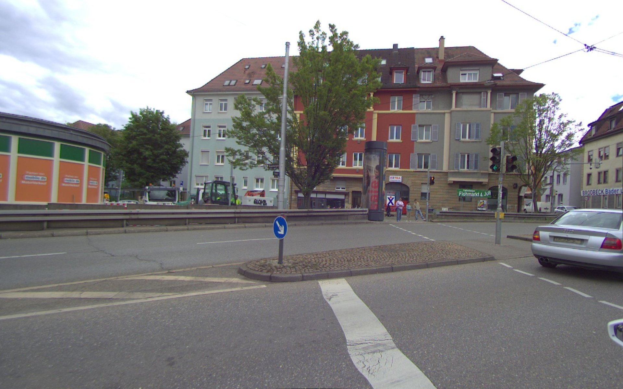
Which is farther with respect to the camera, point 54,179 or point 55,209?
point 54,179

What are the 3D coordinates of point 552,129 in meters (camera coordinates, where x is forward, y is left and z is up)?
(29.31, -21.87, 5.97)

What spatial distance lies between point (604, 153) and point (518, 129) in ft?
87.0

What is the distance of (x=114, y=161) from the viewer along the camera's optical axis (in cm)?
4108

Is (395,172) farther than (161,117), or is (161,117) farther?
(161,117)

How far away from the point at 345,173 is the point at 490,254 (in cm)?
2980

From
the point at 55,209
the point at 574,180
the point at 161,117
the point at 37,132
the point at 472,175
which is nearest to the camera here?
the point at 55,209

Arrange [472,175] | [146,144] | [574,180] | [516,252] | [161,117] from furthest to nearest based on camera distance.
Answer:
[574,180]
[161,117]
[146,144]
[472,175]
[516,252]

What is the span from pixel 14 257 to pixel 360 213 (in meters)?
15.1

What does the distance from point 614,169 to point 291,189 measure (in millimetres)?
42516

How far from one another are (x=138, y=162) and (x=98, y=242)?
38941mm

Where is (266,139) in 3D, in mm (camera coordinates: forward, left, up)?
(17921, 2650, 3076)

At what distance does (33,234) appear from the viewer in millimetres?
9205

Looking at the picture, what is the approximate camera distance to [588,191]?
46460 millimetres

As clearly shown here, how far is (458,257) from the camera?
7504 millimetres

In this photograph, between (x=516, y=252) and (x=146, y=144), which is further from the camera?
(x=146, y=144)

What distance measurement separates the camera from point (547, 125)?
94.5ft

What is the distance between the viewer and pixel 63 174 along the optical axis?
1206cm

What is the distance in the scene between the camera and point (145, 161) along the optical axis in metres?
42.1

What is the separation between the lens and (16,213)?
9.32 m

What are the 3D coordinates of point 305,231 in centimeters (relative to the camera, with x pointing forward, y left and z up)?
(1229, 30, -129)

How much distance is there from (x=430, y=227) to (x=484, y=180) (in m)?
23.5

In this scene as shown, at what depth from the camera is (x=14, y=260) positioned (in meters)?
6.09
